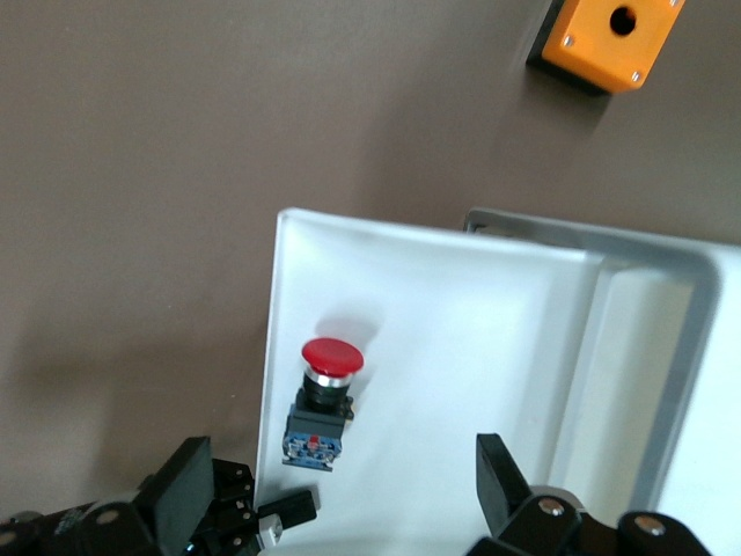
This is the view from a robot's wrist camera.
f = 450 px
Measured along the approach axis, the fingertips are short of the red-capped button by 10.2cm.
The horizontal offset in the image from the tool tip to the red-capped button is 1.2cm left.
